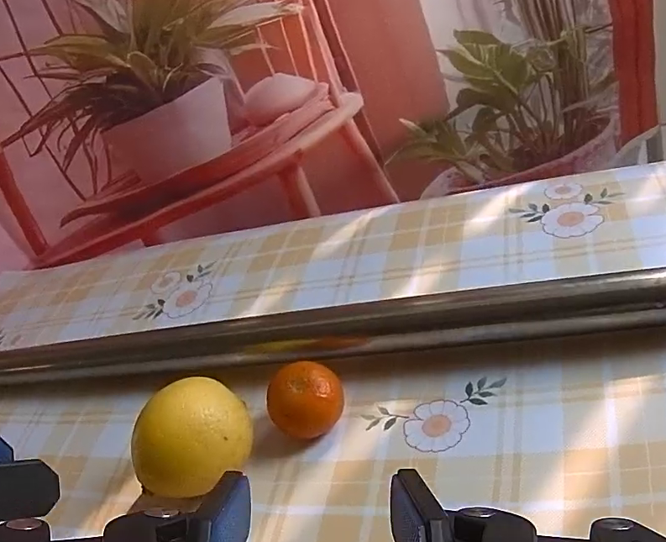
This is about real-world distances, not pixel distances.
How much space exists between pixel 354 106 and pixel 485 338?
1.642 feet

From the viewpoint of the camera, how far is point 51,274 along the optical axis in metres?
0.583

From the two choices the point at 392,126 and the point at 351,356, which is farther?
the point at 392,126

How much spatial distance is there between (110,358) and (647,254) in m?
0.326

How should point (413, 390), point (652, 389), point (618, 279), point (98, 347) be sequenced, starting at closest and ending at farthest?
1. point (652, 389)
2. point (618, 279)
3. point (413, 390)
4. point (98, 347)

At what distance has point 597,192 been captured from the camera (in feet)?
1.239

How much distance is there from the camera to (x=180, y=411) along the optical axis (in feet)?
0.895

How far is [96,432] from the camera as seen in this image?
0.358m

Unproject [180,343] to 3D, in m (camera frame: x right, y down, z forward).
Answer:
(-0.089, 0.041, 0.356)

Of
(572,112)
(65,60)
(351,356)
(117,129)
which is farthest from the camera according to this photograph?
(572,112)

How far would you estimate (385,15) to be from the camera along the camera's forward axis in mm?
693

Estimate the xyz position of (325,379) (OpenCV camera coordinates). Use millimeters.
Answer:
(-4, 51, 292)

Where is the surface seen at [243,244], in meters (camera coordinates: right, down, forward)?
(-0.068, -0.020, 0.475)

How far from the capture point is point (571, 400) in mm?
262

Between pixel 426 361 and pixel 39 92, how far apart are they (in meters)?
0.505

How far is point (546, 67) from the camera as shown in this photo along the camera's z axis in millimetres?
788

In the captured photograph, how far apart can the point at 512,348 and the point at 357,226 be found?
173 mm

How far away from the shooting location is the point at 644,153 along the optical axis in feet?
3.062

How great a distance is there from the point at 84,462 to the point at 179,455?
0.114m

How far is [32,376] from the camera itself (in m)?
0.407

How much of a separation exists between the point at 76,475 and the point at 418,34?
61.6cm

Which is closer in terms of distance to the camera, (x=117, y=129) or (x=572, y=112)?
(x=117, y=129)
